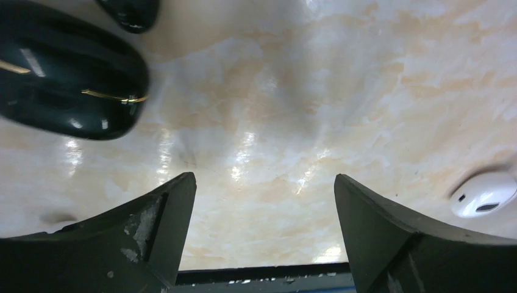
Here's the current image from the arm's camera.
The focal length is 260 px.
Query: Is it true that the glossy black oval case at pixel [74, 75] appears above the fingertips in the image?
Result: yep
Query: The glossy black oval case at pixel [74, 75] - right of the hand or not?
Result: nope
